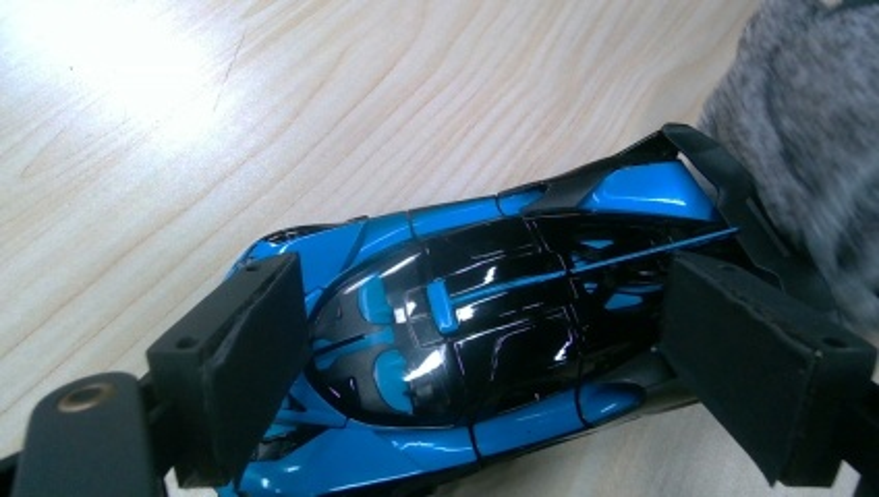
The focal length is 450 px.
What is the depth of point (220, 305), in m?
0.07
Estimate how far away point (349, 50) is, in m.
0.18
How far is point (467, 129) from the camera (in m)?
0.16
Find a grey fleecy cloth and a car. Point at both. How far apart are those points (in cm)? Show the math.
Grey fleecy cloth: pixel (795, 77), depth ≈ 11.2 cm
Car: pixel (484, 299), depth ≈ 9.6 cm
Offset across the image ≈ 9.6 cm
Depth offset = 11.2 − 9.6 = 1.6 cm
Straight-line distance = √(offset across the image² + depth offset²) = √(9.6² + 1.6²) = 9.7 cm
